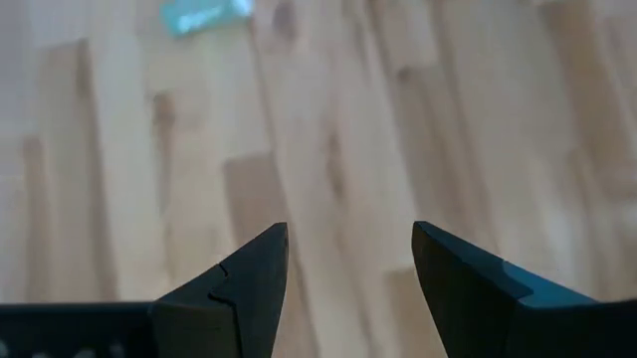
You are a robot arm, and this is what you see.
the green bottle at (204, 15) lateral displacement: left 10.1 cm
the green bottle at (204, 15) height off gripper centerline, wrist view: up 8.6 cm
